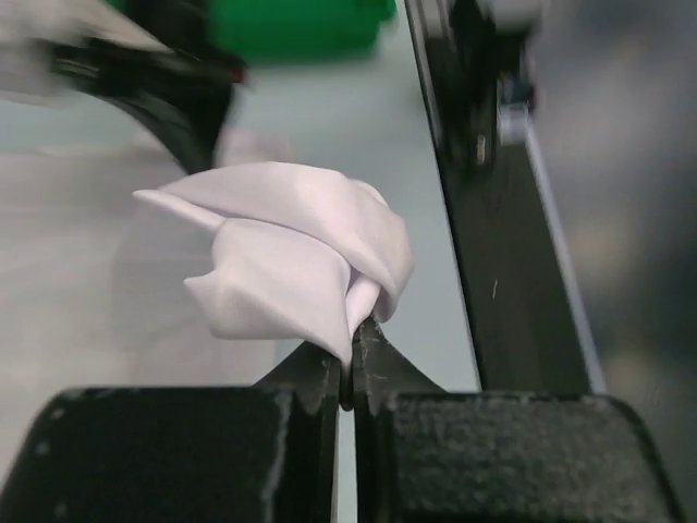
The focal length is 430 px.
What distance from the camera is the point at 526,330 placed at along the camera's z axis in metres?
0.47

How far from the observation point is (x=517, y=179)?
21.00 inches

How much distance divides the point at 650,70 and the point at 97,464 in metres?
0.84

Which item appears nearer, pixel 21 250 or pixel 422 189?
pixel 21 250

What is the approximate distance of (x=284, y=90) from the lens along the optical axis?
515 millimetres

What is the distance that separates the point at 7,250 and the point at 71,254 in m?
0.06

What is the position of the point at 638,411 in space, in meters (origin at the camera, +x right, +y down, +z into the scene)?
(0.316, 0.162, 0.465)

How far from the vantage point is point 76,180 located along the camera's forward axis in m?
0.43

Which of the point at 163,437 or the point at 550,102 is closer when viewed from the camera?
the point at 163,437

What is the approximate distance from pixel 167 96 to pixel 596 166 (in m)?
0.54

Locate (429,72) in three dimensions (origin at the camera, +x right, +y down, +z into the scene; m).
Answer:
(0.101, -0.252, 0.555)

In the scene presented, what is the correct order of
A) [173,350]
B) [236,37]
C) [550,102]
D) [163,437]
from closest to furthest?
[163,437], [173,350], [236,37], [550,102]

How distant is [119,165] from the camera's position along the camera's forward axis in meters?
0.45

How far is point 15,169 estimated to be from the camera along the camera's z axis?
0.43 metres

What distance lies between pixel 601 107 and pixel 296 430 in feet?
2.32

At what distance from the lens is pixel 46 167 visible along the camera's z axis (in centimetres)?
43.2

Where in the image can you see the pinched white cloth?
(294,245)

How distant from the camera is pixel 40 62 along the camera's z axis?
0.19 meters
